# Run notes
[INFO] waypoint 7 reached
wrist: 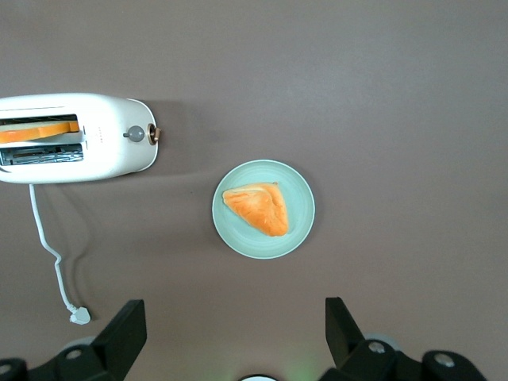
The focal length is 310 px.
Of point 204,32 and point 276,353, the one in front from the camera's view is point 204,32.
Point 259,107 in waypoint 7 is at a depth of 58 cm.
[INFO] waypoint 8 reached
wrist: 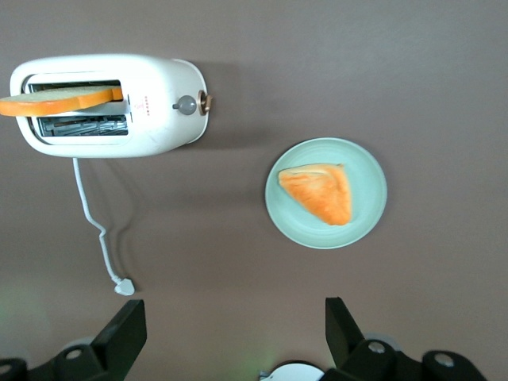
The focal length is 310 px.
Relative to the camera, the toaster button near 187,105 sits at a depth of 38 cm.
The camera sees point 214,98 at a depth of 52 cm.
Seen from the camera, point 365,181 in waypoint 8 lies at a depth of 51 cm.
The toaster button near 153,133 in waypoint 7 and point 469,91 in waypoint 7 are 59 cm apart.
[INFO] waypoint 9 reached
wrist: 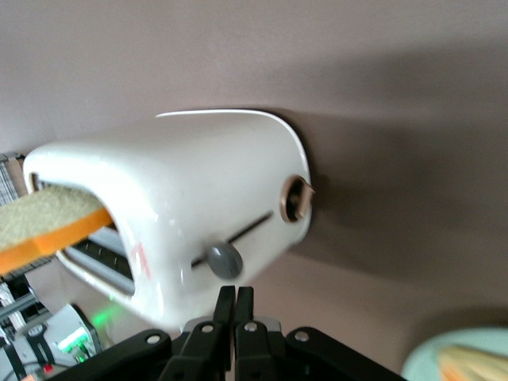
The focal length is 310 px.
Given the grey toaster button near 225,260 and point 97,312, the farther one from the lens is point 97,312.
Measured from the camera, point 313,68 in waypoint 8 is 48 cm away.
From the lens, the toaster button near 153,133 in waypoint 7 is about 55 cm away.
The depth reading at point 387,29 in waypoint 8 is 45 cm.
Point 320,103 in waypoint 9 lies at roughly 25 cm from the camera.
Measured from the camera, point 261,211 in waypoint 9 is 22 cm away.
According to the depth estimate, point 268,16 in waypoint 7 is 55 cm from the camera.
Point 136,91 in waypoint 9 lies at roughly 40 cm from the camera.
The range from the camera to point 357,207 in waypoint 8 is 53 cm.
